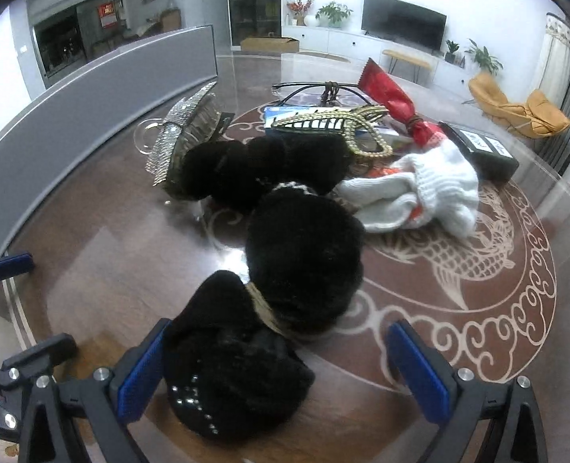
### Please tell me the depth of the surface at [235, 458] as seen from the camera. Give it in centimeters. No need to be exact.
about 7cm

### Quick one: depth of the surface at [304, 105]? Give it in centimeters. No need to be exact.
about 24cm

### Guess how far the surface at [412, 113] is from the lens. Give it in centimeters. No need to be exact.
about 16cm

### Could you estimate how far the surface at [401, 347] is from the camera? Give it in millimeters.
about 84mm

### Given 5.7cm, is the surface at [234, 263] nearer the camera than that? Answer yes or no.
no

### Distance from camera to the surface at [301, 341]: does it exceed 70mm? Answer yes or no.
yes

